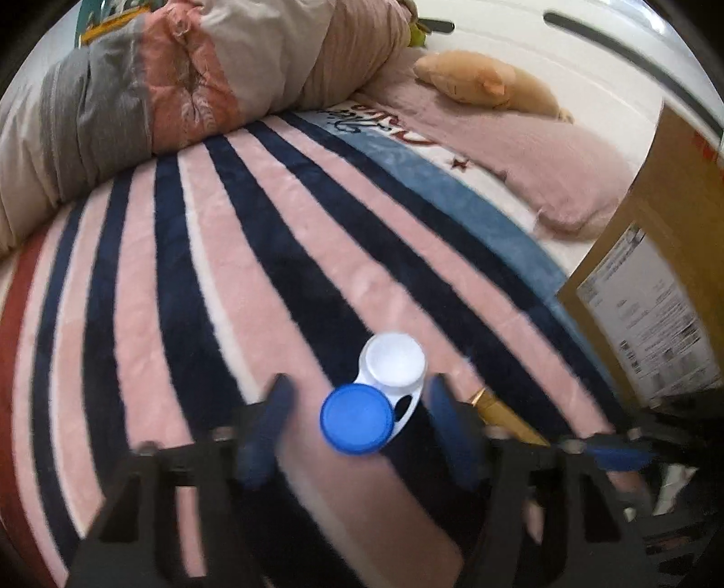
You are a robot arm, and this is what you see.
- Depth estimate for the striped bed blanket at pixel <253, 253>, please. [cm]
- 17.1cm.
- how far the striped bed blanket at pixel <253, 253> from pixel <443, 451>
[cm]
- 15.9cm.
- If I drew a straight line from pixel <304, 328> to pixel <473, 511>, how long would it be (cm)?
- 12.4cm.
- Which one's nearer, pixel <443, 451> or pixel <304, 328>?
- Pixel <443, 451>.
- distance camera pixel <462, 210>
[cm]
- 23.6cm.
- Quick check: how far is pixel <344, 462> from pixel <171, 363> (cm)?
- 9.8cm.
